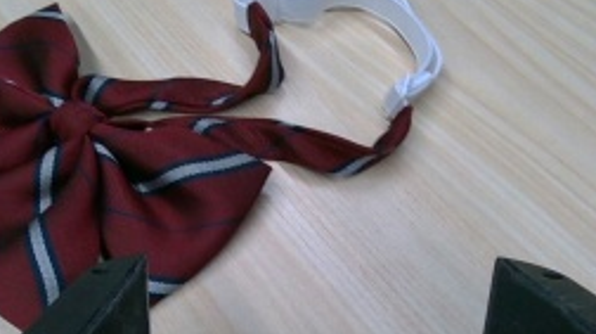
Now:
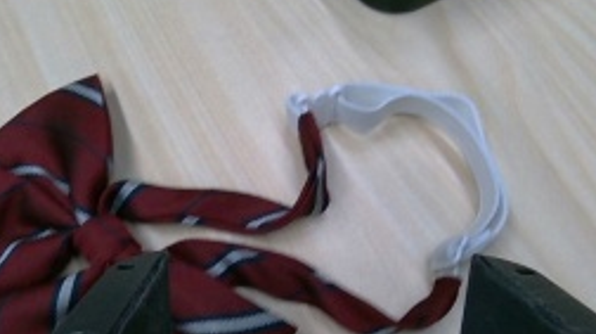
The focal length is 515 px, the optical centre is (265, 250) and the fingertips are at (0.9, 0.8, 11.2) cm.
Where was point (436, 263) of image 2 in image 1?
[388, 111]
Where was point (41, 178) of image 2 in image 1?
[12, 84]
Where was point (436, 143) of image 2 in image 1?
[370, 27]
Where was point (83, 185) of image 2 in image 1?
[56, 79]
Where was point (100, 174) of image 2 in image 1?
[70, 69]
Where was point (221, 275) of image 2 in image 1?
[194, 133]
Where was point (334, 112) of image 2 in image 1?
[278, 8]
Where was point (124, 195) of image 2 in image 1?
[95, 87]
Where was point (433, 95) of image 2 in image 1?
out of view
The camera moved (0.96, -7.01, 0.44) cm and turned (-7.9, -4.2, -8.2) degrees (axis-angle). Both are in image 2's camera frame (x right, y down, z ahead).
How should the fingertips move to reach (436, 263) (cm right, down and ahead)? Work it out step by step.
Same point in image 1: (388, 111)
Lens distortion: small
With the camera's turn undone = (388, 111) rotated by (7.9, 4.2, 8.2) degrees = (461, 51)
Disparity in y = 51 - 263 = -212 px
Pixels from centre = 51 - 250 = -199 px
Depth = (focal length * move down - pixels from centre * move ahead) / disparity = (515 * (-7.01) - (-199) * 0.44) / (-212) = (-3610.15 - (-87.56)) / (-212) = -3522.59 / (-212) = 16.6 cm
Right of the camera = (x - centre x) * depth / focal length = (436 - 265) * 16.6 / 515 = 5.5 cm
Down from the camera = (y - centre y) * depth / focal length = (263 - 250) * 16.6 / 515 = 0.4 cm
From the fingertips = (right, down, depth) - fingertips = (5.5, 0.4, 16.6) - (0.9, 0.8, 11.2) = (4.6, -0.4, 5.4) cm
If I closed now, would that point be between the fingertips? no
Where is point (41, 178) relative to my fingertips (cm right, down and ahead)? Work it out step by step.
Same point in image 1: (12, 84)
Lens distortion: small
With the camera's turn undone = (12, 84) rotated by (7.9, 4.2, 8.2) degrees = (75, -25)
Disparity in y = -25 - 178 = -203 px
Pixels from centre = -25 - 250 = -275 px
Depth = (focal length * move down - pixels from centre * move ahead) / disparity = (515 * (-7.01) - (-275) * 0.44) / (-203) = (-3610.15 - (-121)) / (-203) = -3489.15 / (-203) = 17.2 cm
Right of the camera = (x - centre x) * depth / focal length = (41 - 265) * 17.2 / 515 = -7.5 cm
Down from the camera = (y - centre y) * depth / focal length = (178 - 250) * 17.2 / 515 = -2.4 cm
From the fingertips = (right, down, depth) - fingertips = (-7.5, -2.4, 17.2) - (0.9, 0.8, 11.2) = (-8.4, -3.2, 6.0) cm
If I closed now, would that point be between the fingertips? no
